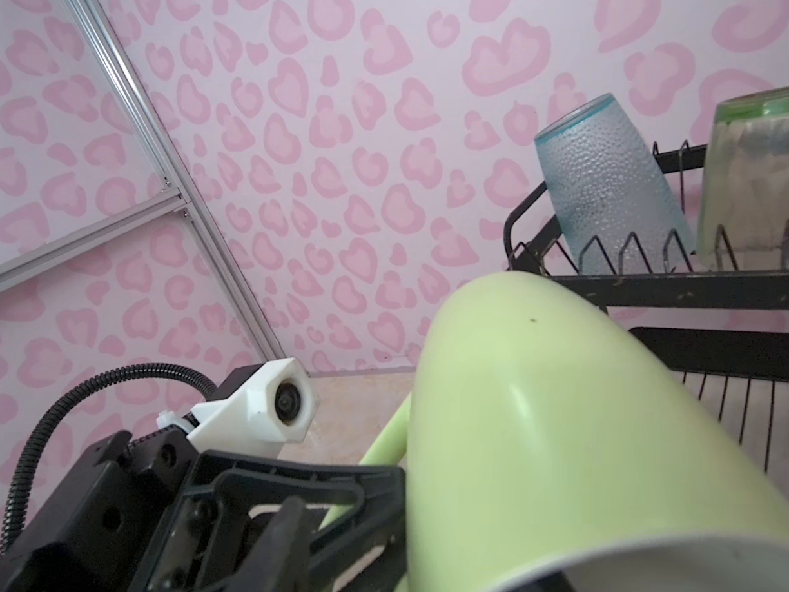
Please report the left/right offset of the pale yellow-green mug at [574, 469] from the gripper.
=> I'd say 0.032 m to the right.
